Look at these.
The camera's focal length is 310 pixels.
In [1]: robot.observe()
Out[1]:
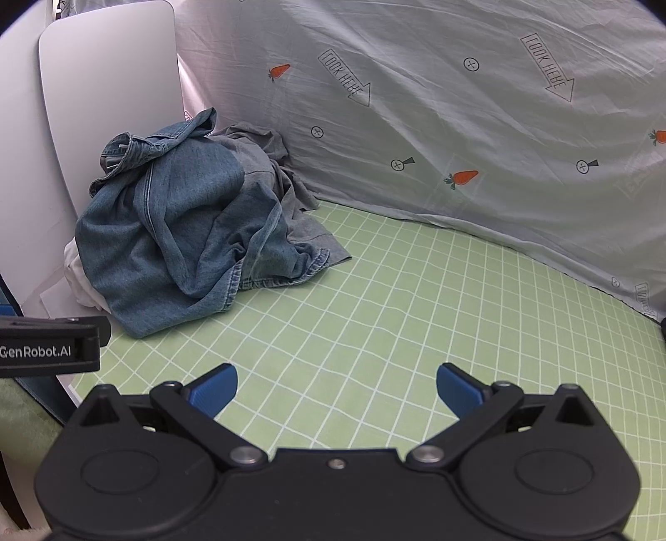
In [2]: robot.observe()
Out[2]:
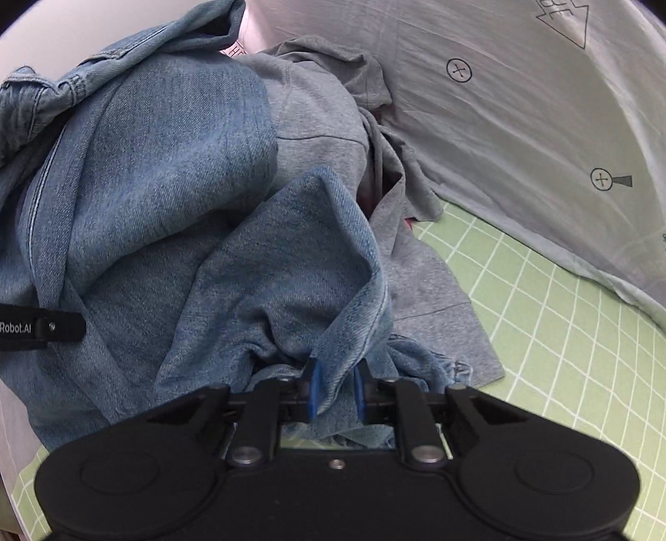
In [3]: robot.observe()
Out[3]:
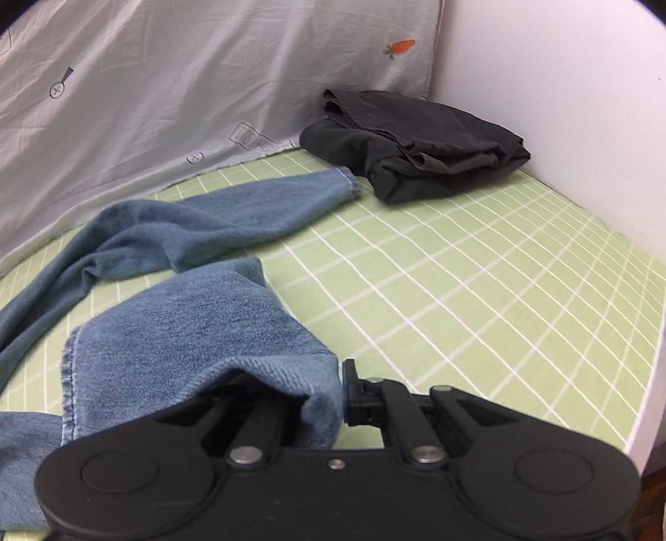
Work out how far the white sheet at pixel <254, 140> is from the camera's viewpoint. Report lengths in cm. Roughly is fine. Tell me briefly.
Close to 48 cm.
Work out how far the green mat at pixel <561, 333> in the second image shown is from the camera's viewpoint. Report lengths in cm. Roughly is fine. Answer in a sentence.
I'd estimate 25 cm.
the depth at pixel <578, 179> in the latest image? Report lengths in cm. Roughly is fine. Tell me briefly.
40 cm, roughly.
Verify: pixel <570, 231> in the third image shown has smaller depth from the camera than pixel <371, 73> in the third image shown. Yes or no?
yes
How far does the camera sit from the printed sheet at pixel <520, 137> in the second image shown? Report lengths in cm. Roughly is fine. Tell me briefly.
Somewhere near 25 cm.
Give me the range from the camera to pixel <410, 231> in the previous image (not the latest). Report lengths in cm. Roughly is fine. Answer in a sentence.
It's roughly 29 cm from the lens.
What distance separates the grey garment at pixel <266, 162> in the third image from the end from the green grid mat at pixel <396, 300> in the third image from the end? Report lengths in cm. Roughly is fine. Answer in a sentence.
They're about 34 cm apart.
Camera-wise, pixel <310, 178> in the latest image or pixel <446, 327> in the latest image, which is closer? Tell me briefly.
Going with pixel <446, 327> in the latest image.
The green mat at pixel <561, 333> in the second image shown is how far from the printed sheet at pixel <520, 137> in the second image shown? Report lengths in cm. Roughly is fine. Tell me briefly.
Close to 20 cm.
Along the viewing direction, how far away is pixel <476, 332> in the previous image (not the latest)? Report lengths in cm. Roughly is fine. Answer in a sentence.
Pixel <476, 332> in the previous image (not the latest) sits about 24 cm away.
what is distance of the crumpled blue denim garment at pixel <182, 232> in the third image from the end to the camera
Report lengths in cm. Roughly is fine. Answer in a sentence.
The crumpled blue denim garment at pixel <182, 232> in the third image from the end sits about 44 cm away.
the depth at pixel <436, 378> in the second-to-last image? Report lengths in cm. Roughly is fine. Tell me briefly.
Close to 19 cm.
